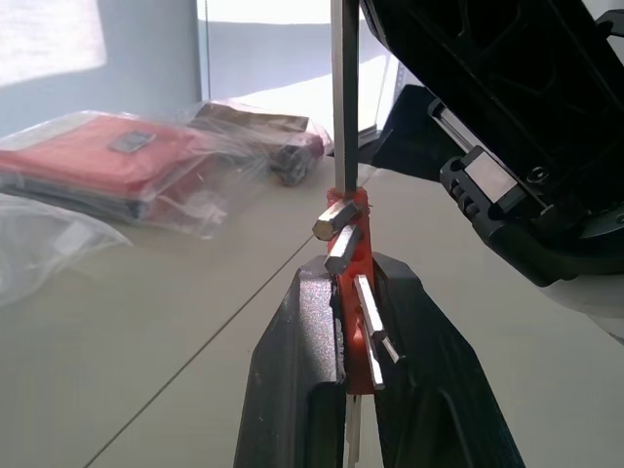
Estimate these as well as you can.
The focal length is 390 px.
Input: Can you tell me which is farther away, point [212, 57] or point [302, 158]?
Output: point [212, 57]
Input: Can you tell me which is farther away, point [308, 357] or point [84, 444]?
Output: point [84, 444]
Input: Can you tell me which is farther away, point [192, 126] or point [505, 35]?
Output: point [192, 126]
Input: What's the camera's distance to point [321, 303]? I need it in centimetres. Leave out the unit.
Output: 7.2
